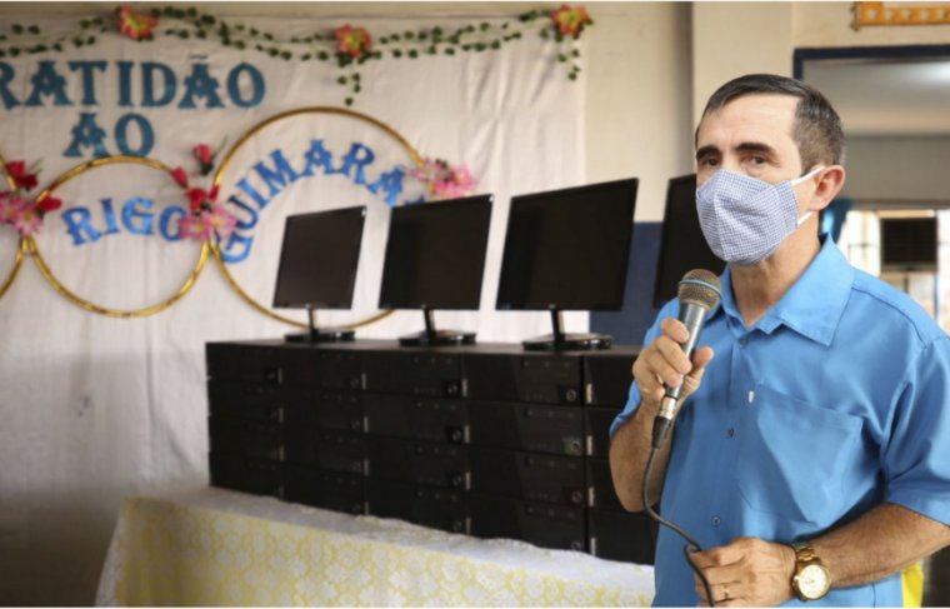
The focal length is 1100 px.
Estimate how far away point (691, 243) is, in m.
2.637
